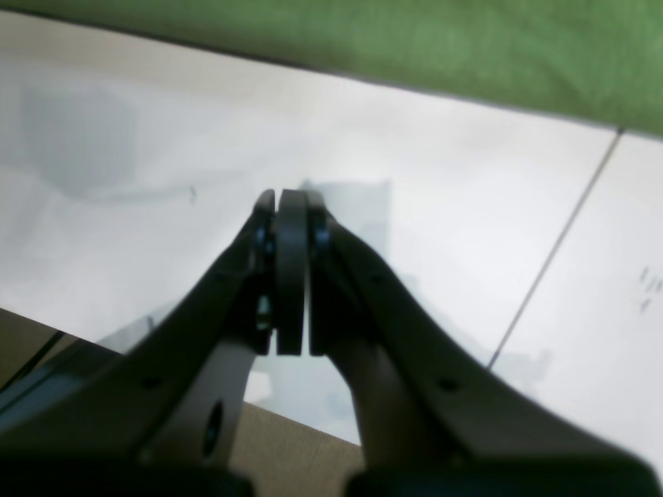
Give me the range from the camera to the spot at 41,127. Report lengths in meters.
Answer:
0.160m
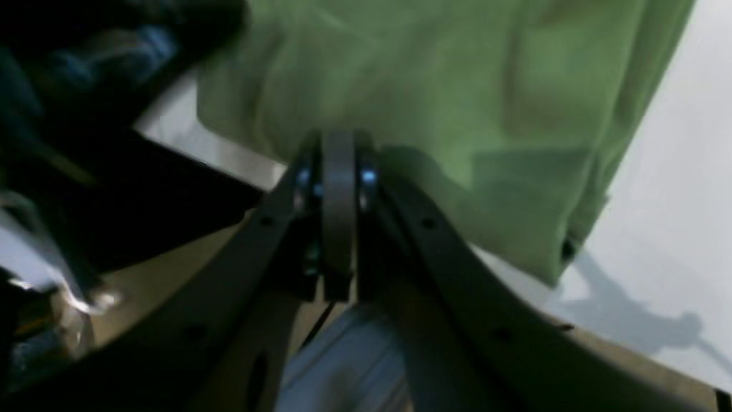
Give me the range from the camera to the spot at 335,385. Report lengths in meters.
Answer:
0.236m
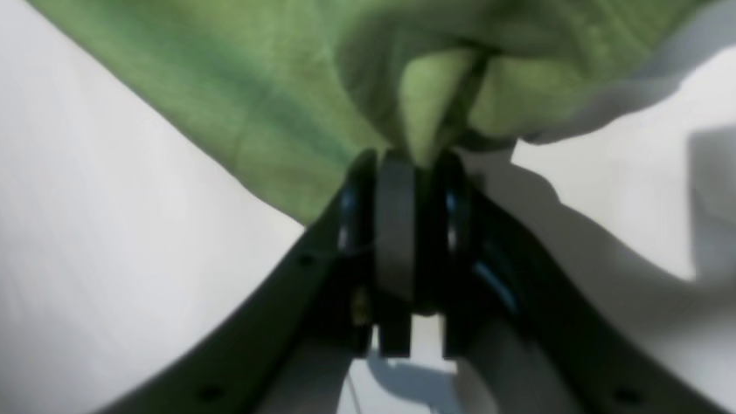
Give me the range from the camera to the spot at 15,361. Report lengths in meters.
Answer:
0.358m
